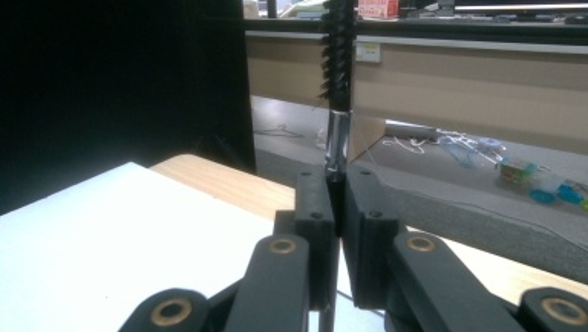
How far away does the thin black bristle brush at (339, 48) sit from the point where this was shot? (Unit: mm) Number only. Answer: 87
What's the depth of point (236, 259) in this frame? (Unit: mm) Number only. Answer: 323
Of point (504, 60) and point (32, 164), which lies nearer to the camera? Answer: point (32, 164)
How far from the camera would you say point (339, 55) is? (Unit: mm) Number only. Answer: 88
